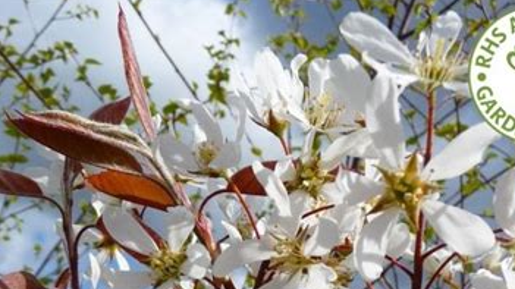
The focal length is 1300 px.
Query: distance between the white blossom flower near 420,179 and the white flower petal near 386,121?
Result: 1.7 cm
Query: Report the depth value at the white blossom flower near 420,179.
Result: 26.8 cm
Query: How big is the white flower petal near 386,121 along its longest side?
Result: 1.9 cm
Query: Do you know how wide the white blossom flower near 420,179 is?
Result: 4.0 cm
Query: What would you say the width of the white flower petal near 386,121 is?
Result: 0.7 cm
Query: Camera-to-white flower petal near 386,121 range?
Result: 25.7 cm
